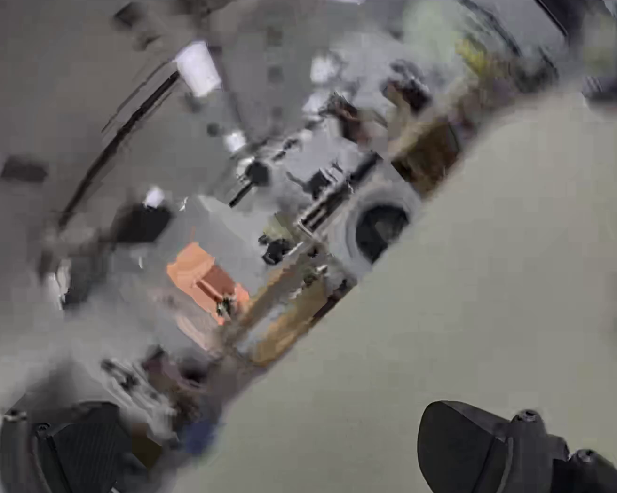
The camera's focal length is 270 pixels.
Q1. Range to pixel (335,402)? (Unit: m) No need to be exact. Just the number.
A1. 0.5

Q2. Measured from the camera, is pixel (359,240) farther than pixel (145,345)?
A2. No.

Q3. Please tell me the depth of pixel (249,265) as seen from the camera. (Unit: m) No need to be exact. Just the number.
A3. 6.2

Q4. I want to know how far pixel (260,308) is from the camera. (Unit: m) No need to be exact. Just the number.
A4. 1.4

